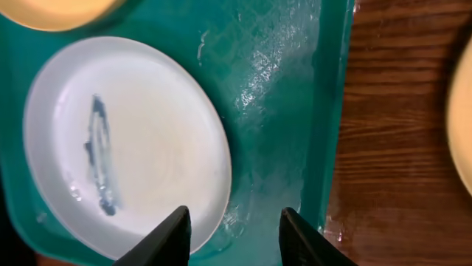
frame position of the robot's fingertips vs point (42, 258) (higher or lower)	higher
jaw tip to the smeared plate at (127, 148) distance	14.5 cm
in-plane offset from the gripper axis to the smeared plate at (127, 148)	9.2 cm to the left and 2.6 cm down
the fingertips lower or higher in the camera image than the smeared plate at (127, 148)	lower
